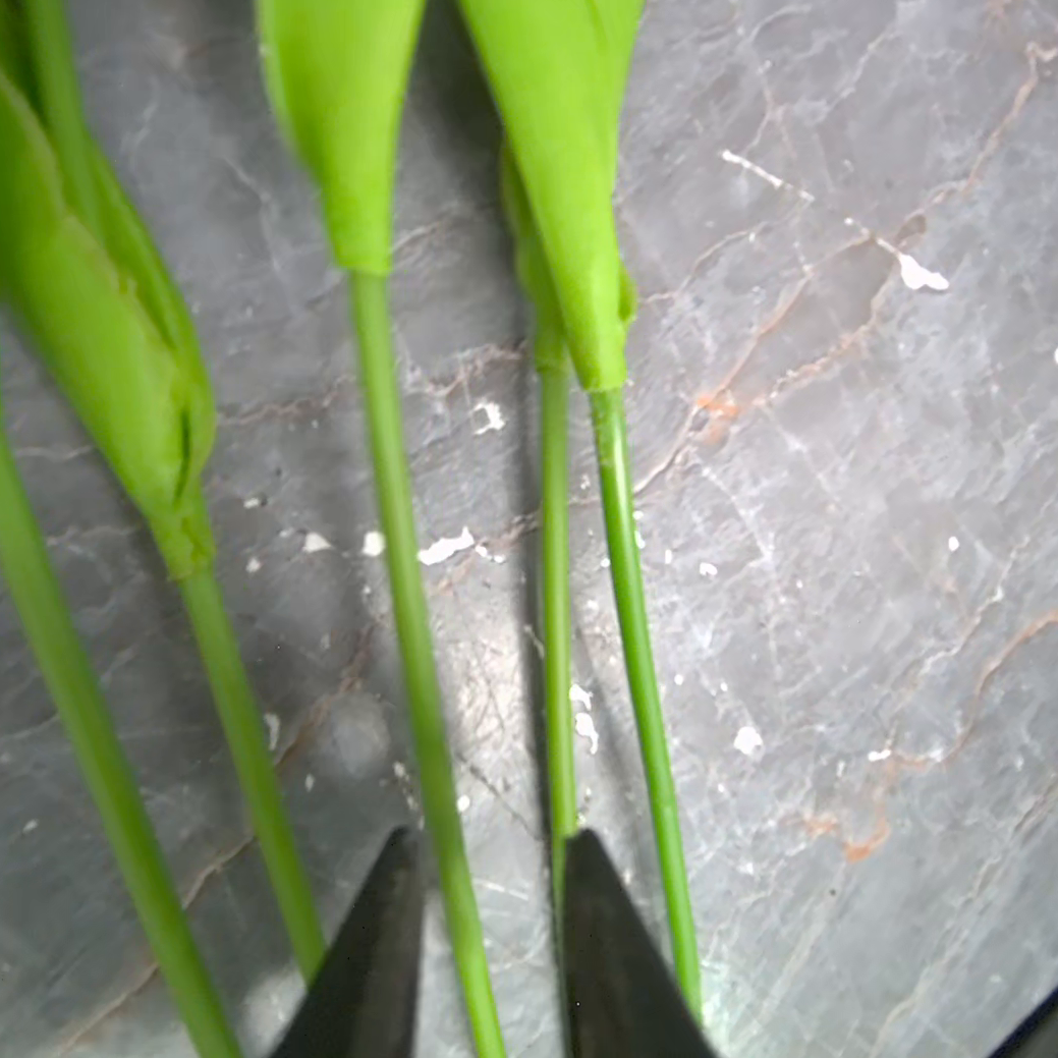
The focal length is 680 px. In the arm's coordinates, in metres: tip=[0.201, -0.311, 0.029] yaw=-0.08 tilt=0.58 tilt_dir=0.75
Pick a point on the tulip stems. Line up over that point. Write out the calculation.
Tulip stems: at (402, 535)
Going straight down, the gripper lands at: (443, 778)
Error right in the image ~ -0.008 m
Error up in the image ~ 0.039 m
Image right, in the arm's axes = (cos(yaw), sin(yaw)) = (cos(-0.08), sin(-0.08)) = (0.997, -0.080)
Image up, in the arm's axes = (-sin(yaw), cos(yaw)) = (0.080, 0.997)
Move = error right * image right + error up * image up = -0.008 * (0.997, -0.080) + 0.039 * (0.080, 0.997) = (-0.005, 0.040) m
New position = tip + move = (0.201, -0.311) + (-0.005, 0.040) = (0.196, -0.271) m
Length of the move = sqrt((-0.005)**2 + 0.040**2) = 0.040 m
Already lined up (within 0.02 m)? 0.040 >= 0.02, so no
